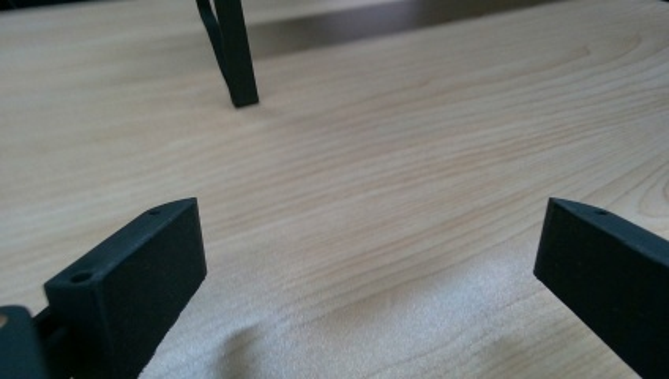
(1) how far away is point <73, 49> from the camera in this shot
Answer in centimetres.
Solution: 38
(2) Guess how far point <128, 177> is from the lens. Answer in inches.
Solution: 9
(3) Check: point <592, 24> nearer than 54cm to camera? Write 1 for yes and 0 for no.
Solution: 1
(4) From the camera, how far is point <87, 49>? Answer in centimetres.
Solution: 38
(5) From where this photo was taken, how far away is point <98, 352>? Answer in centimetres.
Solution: 6
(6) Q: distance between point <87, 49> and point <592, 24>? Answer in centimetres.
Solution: 58
